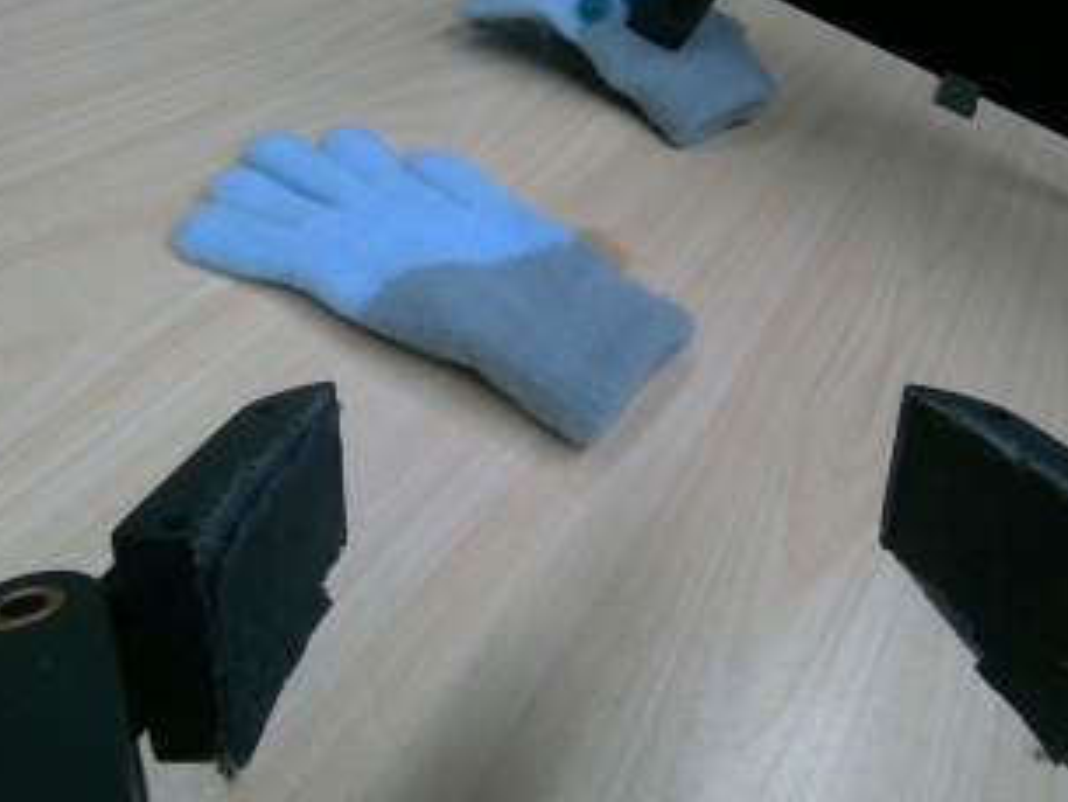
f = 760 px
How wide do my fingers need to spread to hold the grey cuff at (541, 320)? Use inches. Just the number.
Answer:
2.3
